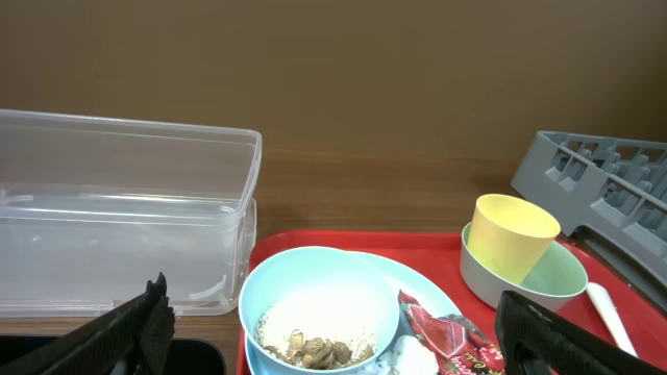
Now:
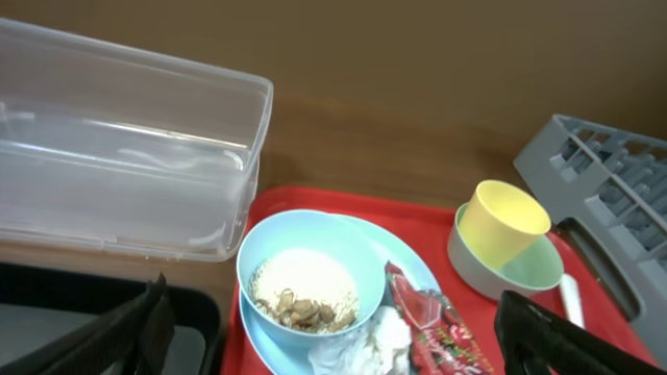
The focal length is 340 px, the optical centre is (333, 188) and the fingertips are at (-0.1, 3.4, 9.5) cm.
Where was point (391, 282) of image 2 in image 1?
[407, 312]
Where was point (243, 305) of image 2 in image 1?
[250, 355]
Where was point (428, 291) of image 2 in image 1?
[449, 316]
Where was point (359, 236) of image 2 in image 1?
[366, 267]
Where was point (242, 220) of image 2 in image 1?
[243, 270]
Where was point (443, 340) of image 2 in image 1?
[474, 365]
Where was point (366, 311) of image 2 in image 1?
[383, 343]
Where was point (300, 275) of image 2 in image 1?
[311, 317]
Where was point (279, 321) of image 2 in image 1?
[291, 364]
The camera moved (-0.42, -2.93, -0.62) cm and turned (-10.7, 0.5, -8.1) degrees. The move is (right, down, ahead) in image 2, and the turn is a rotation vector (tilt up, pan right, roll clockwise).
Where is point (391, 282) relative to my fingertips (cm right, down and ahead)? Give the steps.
In image 1: (407, 312)
Lens distortion: small
Without the rotation = (407, 312) rotated by (10.7, -0.5, 8.1) degrees = (387, 252)
Parallax in y = 252 - 282 = -30 px
Pixels from centre = 252 - 188 = 64 px
Depth = (focal length * move down - pixels from centre * move ahead) / parallax = (340 * (-2.93) - 64 * (-0.62)) / (-30) = (-996.2 - (-39.68)) / (-30) = -956.52 / (-30) = 31.9 cm
Right of the camera = (x - centre x) * depth / focal length = (391 - 333) * 31.9 / 340 = 5.4 cm
Down from the camera = (y - centre y) * depth / focal length = (282 - 188) * 31.9 / 340 = 8.8 cm
Offset = (right, down, depth) - fingertips = (5.4, 8.8, 31.9) - (-0.1, 3.4, 9.5) = (5.5, 5.4, 22.4) cm
If I closed now, would that point be between the fingertips? no
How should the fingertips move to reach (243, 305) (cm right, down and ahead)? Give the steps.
In image 1: (250, 355)
Lens distortion: small
Without the rotation = (250, 355) rotated by (10.7, -0.5, 8.1) degrees = (235, 270)
Parallax in y = 270 - 305 = -35 px
Pixels from centre = 270 - 188 = 82 px
Depth = (focal length * move down - pixels from centre * move ahead) / parallax = (340 * (-2.93) - 82 * (-0.62)) / (-35) = (-996.2 - (-50.84)) / (-35) = -945.36 / (-35) = 27.0 cm
Right of the camera = (x - centre x) * depth / focal length = (243 - 333) * 27.0 / 340 = -7.1 cm
Down from the camera = (y - centre y) * depth / focal length = (305 - 188) * 27.0 / 340 = 9.3 cm
Offset = (right, down, depth) - fingertips = (-7.1, 9.3, 27.0) - (-0.1, 3.4, 9.5) = (-7.0, 5.9, 17.5) cm
If I closed now, would that point be between the fingertips? no
